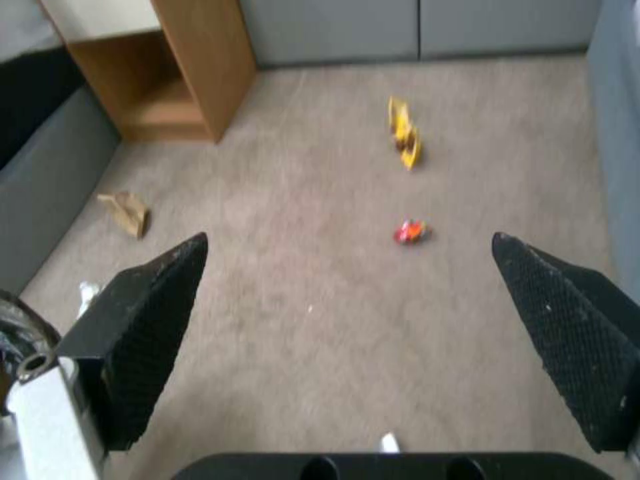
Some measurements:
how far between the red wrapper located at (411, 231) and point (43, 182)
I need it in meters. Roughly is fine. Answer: roughly 1.01 meters
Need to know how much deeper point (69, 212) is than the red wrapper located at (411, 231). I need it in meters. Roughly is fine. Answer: roughly 0.32 meters
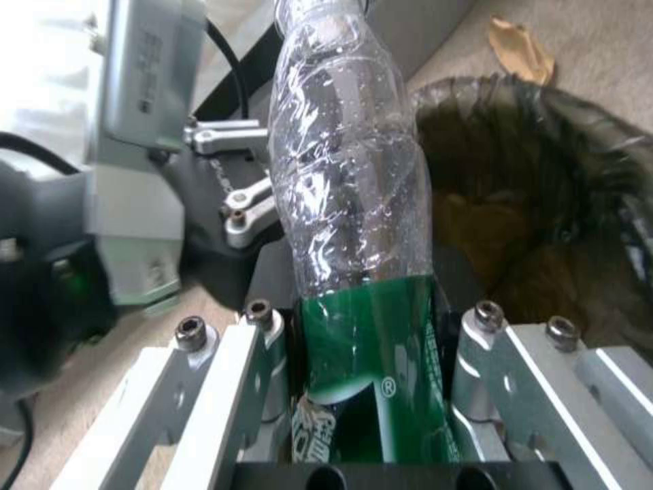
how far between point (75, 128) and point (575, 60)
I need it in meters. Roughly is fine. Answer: roughly 0.95 meters
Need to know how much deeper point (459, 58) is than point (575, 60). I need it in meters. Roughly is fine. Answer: roughly 0.16 meters
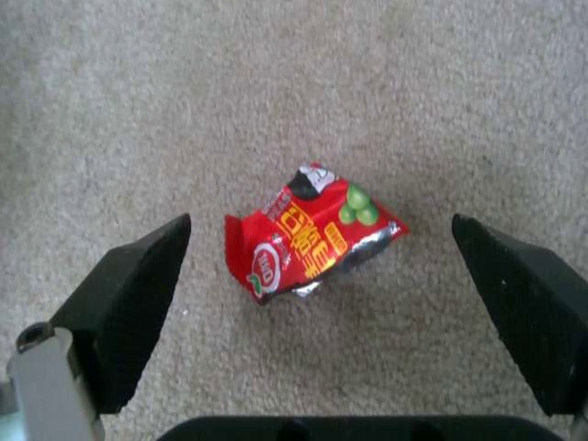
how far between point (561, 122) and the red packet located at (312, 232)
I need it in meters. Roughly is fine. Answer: roughly 0.11 meters
